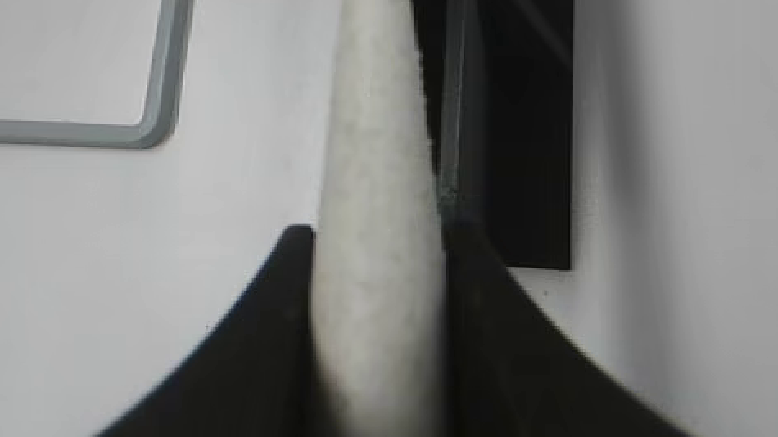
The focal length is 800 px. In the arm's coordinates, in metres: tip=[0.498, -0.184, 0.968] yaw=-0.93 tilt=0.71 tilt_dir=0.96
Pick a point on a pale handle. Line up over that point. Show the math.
Pale handle: at (380, 233)
Going straight down, the gripper lands at: (383, 288)
Offset right in the picture ≈ 0.006 m
Offset up in the picture ≈ 0.005 m
Picture right, in the arm's axes = (cos(yaw), sin(yaw)) = (cos(-0.93), sin(-0.93)) = (0.598, -0.802)
Picture up, in the arm's axes = (-sin(yaw), cos(yaw)) = (0.802, 0.598)
Move = offset right × picture right + offset up × picture up = 0.006 × (0.598, -0.802) + 0.005 × (0.802, 0.598) = (0.008, -0.002) m
New position = tip + move = (0.498, -0.184) + (0.008, -0.002) = (0.506, -0.186) m
Length of the move = √(0.008² + (-0.002)²) = 0.008 m
Lined up already (within 0.02 m)? 0.008 < 0.02, so yes
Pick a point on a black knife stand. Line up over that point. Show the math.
Black knife stand: at (477, 5)
Going straight down, the gripper lands at: (383, 288)
Offset right in the picture ≈ 0.006 m
Offset up in the picture ≈ 0.079 m
Picture right, in the arm's axes = (cos(yaw), sin(yaw)) = (cos(-0.93), sin(-0.93)) = (0.598, -0.802)
Picture up, in the arm's axes = (-sin(yaw), cos(yaw)) = (0.802, 0.598)
Move = offset right × picture right + offset up × picture up = 0.006 × (0.598, -0.802) + 0.079 × (0.802, 0.598) = (0.067, 0.042) m
New position = tip + move = (0.498, -0.184) + (0.067, 0.042) = (0.565, -0.142) m
Length of the move = √(0.067² + 0.042²) = 0.079 m
Lined up already (within 0.02 m)? 0.079 ≥ 0.02, so no
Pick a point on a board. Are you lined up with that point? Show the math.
Board: at (112, 5)
Going straight down, the gripper lands at: (383, 288)
Offset right in the picture ≈ -0.166 m
Offset up in the picture ≈ 0.130 m
Picture right, in the arm's axes = (cos(yaw), sin(yaw)) = (cos(-0.93), sin(-0.93)) = (0.598, -0.802)
Picture up, in the arm's axes = (-sin(yaw), cos(yaw)) = (0.802, 0.598)
Move = offset right × picture right + offset up × picture up = -0.166 × (0.598, -0.802) + 0.130 × (0.802, 0.598) = (0.005, 0.211) m
New position = tip + move = (0.498, -0.184) + (0.005, 0.211) = (0.503, 0.027) m
Length of the move = √(0.005² + 0.211²) = 0.211 m
Lined up (within 0.02 m)? 0.211 ≥ 0.02, so no
